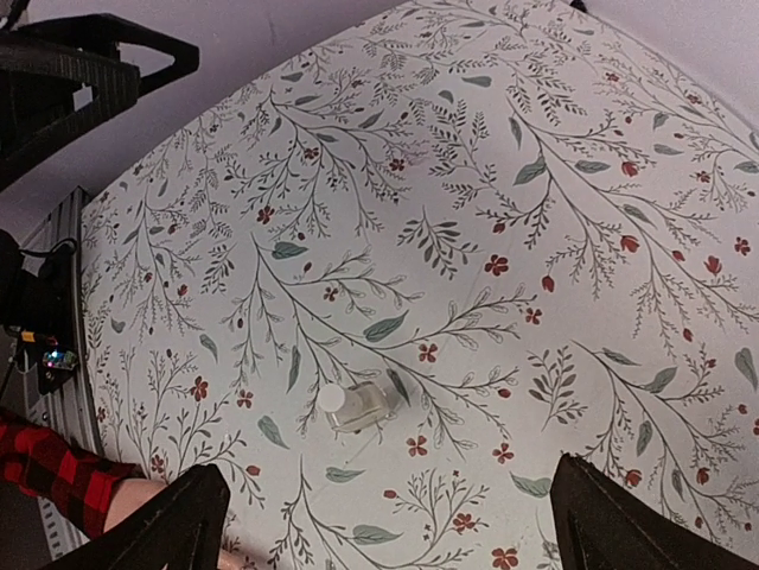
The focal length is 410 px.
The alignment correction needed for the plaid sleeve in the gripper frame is 24.9cm left and 16.0cm down.
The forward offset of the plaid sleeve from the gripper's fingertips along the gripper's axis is 8.6cm.
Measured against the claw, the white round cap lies left.
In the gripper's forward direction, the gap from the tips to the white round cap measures 9.7cm.
